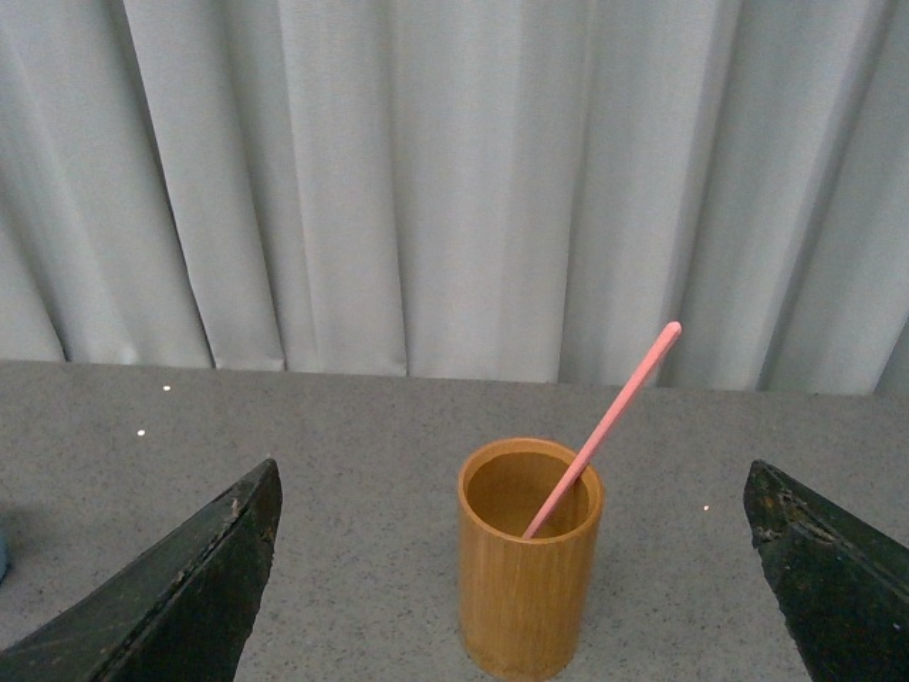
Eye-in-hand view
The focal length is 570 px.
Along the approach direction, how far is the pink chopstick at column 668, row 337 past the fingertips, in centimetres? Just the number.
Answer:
18.7
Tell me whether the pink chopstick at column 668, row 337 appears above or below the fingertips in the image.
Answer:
above
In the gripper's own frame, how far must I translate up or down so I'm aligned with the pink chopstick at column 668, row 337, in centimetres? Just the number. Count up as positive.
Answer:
-7.6
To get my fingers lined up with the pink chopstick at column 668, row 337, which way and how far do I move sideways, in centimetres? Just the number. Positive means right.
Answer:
10.4
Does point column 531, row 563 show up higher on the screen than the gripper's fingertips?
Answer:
no
